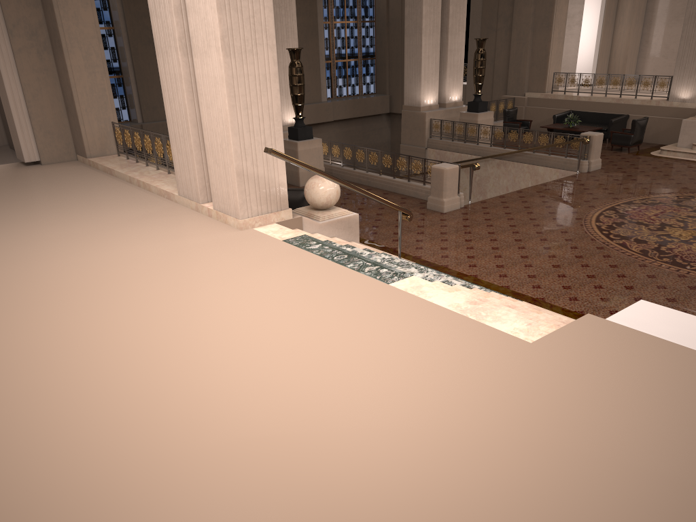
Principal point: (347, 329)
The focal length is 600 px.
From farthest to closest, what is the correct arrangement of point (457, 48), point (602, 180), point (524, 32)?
1. point (524, 32)
2. point (457, 48)
3. point (602, 180)

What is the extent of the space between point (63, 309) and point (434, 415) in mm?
3502

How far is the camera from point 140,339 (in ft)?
15.4

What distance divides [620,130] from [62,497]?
1784 centimetres

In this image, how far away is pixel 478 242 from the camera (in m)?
9.54

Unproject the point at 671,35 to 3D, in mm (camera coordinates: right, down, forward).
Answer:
(11220, -10208, 20788)

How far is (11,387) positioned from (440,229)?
24.7ft

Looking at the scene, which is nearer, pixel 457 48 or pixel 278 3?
pixel 278 3

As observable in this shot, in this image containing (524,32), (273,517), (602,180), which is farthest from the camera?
(524,32)

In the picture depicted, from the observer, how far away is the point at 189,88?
7321 millimetres

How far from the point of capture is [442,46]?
17005 mm

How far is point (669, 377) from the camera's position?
3.95 m

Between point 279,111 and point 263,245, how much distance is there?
1.66 metres

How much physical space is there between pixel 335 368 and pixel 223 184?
3.91 metres

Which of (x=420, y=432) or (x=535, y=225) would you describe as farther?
(x=535, y=225)

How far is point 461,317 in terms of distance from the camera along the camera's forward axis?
16.0ft

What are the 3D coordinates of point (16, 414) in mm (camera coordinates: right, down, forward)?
(-2106, 537, 3806)

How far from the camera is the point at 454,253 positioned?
9091 mm

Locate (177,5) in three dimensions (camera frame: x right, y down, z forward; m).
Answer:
(-1.97, -3.74, 6.92)

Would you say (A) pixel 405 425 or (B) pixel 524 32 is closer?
(A) pixel 405 425

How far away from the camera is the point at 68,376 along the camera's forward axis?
13.8ft

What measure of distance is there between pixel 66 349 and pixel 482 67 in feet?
47.9

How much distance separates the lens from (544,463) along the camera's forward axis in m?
3.22
